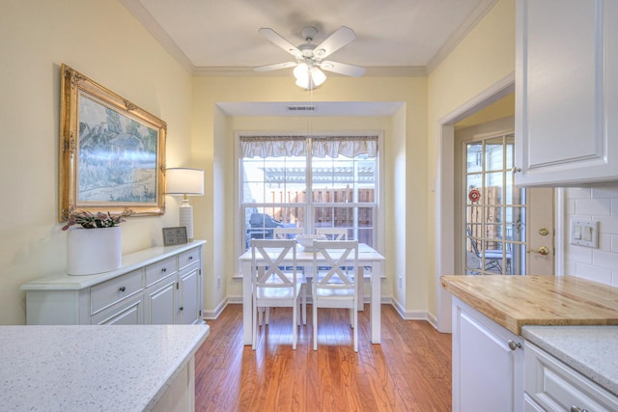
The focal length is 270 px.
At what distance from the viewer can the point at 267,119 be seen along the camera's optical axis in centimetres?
355

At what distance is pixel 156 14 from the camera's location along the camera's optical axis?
2.21 metres

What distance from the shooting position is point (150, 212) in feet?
7.43

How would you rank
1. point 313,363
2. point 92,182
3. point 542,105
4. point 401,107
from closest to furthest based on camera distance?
1. point 542,105
2. point 92,182
3. point 313,363
4. point 401,107

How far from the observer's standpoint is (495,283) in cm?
129

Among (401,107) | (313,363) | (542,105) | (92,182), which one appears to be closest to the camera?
(542,105)

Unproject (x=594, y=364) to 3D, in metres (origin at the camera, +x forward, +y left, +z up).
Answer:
(0.70, -0.73, -0.40)

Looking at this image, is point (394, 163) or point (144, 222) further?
point (394, 163)

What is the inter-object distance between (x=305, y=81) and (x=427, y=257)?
2210 millimetres

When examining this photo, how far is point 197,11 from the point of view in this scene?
84.6 inches

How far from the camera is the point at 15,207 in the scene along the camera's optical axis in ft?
4.13

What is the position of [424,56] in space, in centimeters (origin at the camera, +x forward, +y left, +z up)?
(279, -118, 153)

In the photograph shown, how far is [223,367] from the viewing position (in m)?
2.12

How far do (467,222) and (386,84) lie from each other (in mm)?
1723

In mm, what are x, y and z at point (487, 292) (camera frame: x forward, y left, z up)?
(1157, -755, -368)

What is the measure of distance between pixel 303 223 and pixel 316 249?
1349 millimetres

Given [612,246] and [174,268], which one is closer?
[612,246]

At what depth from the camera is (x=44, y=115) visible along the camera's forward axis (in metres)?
1.40

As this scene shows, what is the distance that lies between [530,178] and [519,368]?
79 cm

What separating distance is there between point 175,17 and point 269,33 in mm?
939

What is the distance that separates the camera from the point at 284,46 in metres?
2.11

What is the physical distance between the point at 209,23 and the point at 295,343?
285 cm

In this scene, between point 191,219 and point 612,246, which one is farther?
point 191,219
